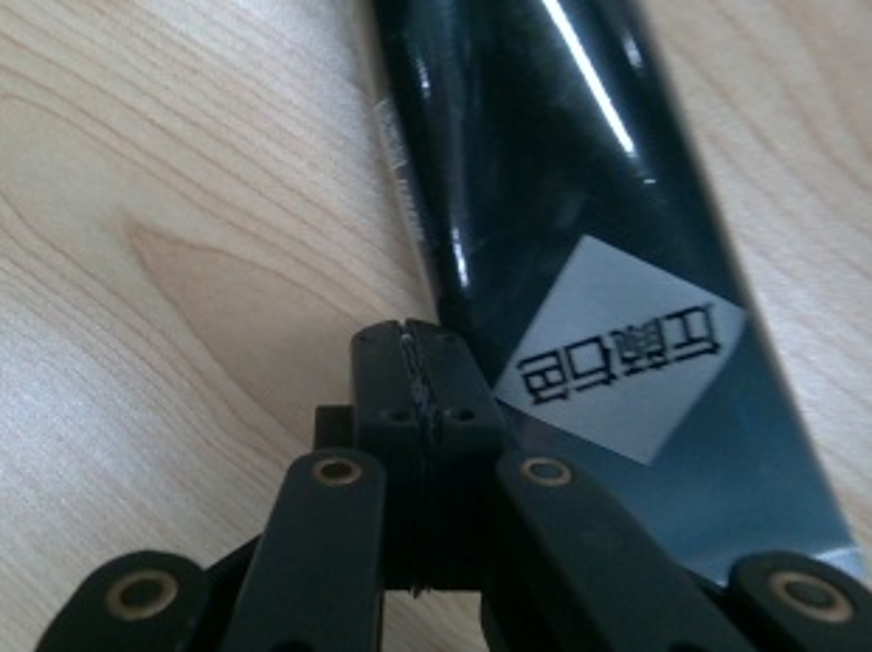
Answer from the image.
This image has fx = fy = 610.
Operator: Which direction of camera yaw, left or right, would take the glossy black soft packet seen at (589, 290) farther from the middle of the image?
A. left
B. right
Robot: A. left
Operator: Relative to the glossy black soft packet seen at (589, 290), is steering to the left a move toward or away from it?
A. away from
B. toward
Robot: A. away from
